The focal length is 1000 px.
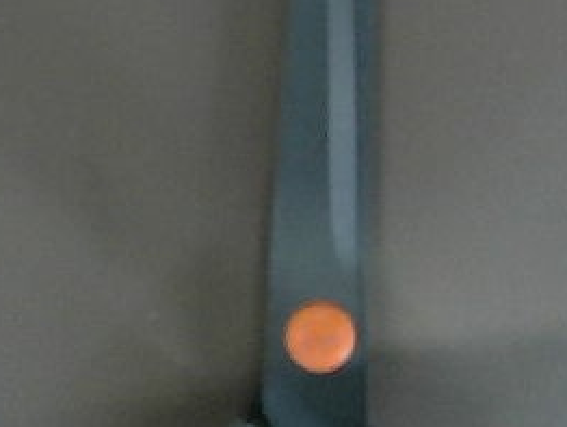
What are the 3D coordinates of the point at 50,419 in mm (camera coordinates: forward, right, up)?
(147, -34, -30)

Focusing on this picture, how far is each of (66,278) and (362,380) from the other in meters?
0.05

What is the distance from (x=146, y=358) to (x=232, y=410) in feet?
0.05

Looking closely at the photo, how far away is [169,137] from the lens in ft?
0.47

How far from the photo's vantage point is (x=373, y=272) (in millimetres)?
151

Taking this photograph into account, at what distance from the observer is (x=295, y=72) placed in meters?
0.14

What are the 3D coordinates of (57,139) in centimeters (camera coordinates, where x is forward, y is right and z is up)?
(13.9, -3.2, 1.0)

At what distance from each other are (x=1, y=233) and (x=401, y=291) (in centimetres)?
6.0

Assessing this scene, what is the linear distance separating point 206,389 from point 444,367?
0.120ft

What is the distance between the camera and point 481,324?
0.508 feet

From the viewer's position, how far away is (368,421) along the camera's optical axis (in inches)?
6.10

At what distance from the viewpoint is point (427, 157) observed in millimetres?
148

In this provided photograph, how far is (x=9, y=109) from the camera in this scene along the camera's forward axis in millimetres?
137

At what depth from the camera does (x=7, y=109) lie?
13.7 cm

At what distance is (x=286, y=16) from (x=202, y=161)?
0.078 ft

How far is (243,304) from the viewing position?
0.15 m

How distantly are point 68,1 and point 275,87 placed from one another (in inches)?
1.24

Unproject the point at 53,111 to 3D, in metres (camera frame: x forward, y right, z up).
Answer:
(0.138, -0.032, 0.014)
